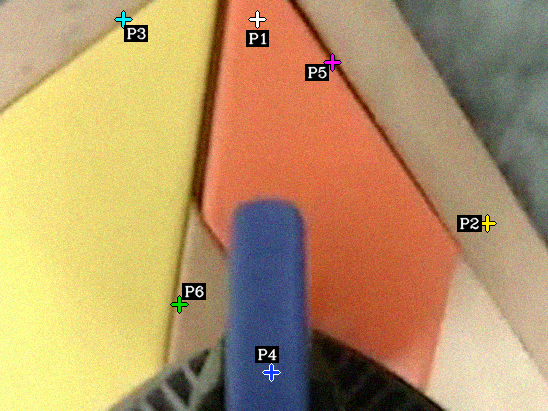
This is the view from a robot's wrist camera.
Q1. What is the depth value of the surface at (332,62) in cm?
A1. Around 11.3 centimetres.

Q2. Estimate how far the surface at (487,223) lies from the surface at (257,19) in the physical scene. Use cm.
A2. About 3.9 centimetres.

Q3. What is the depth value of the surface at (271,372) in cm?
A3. Estimated at 10.3 centimetres.

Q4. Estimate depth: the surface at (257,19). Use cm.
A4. It's about 11.1 centimetres away.

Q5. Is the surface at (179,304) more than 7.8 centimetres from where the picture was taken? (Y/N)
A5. Y

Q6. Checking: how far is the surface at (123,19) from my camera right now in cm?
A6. Roughly 11.1 centimetres from the viewpoint.

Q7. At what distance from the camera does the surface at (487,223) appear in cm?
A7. Around 11.5 centimetres.

